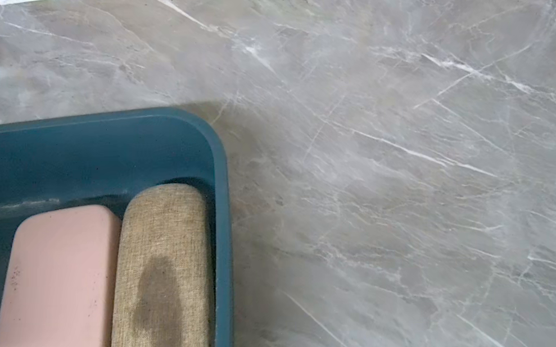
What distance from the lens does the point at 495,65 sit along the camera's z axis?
0.351m

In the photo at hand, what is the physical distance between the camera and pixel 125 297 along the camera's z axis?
0.247 m

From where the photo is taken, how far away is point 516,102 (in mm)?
328

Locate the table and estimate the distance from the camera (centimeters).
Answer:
(476, 166), 30.2 centimeters

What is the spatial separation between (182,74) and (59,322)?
0.236m

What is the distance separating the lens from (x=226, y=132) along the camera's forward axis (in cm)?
35.3

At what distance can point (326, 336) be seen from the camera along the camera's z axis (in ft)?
0.832

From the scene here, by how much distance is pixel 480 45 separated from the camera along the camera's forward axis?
0.365 metres

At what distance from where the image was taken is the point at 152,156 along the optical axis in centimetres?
30.2

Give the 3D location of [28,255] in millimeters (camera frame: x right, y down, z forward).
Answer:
(-169, 54, 273)

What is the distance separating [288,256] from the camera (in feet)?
0.941

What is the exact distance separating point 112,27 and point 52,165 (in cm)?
19.6

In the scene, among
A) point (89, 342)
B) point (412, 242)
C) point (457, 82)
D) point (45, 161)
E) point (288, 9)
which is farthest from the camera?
point (288, 9)

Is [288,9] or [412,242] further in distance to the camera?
[288,9]

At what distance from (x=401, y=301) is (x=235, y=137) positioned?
0.192 meters

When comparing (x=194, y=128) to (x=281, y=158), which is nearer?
(x=194, y=128)

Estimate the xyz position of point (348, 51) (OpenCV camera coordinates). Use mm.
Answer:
(72, -111, 383)

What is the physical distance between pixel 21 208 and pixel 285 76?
248 mm

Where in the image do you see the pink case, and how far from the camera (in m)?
(50, 339), 0.243 m
